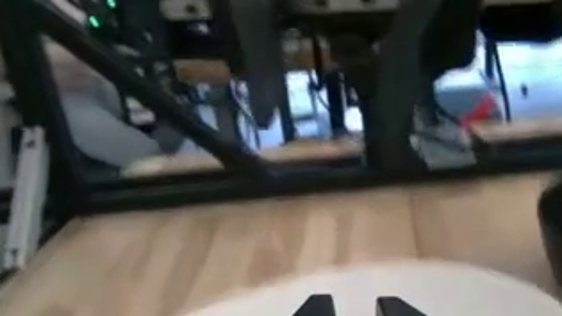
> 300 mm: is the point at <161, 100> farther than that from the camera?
Yes.
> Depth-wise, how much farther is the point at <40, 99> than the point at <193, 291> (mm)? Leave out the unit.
161
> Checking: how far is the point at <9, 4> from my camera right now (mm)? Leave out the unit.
594
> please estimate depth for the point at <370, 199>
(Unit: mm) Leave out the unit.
577
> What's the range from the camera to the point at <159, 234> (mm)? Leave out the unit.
579
